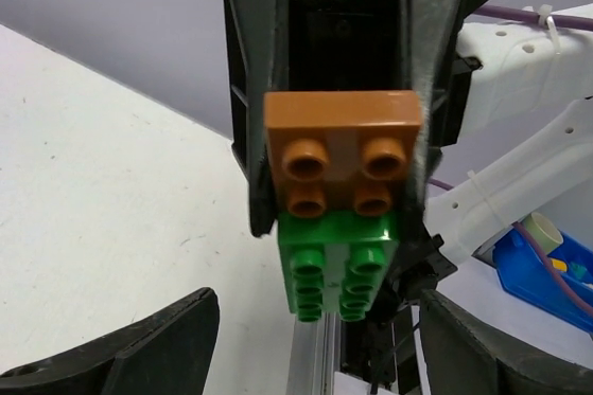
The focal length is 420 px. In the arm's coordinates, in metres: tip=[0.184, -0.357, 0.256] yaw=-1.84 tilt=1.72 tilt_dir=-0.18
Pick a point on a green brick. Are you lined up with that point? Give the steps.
Green brick: pixel (339, 258)
Where the gripper would land, going straight down: (309, 306)
Offset right in the picture: about -0.010 m (measured in the arm's xy plane; from this camera angle, the point appears right of the landing spot)
Offset up in the picture: about -0.016 m (measured in the arm's xy plane; from this camera angle, the point appears above the landing spot)
Picture right, in the arm's axes = (cos(yaw), sin(yaw)) = (cos(-1.84), sin(-1.84)) = (-0.266, -0.964)
Picture up, in the arm's axes = (-sin(yaw), cos(yaw)) = (0.964, -0.266)
Move = offset right * picture right + offset up * picture up = -0.010 * (-0.266, -0.964) + (-0.016) * (0.964, -0.266) = (-0.013, 0.014) m
New position = tip + move = (0.184, -0.357) + (-0.013, 0.014) = (0.171, -0.343) m
Length of the move = sqrt((-0.013)^2 + 0.014^2) = 0.019 m
Lined up (within 0.02 m)? 0.019 < 0.02, so yes
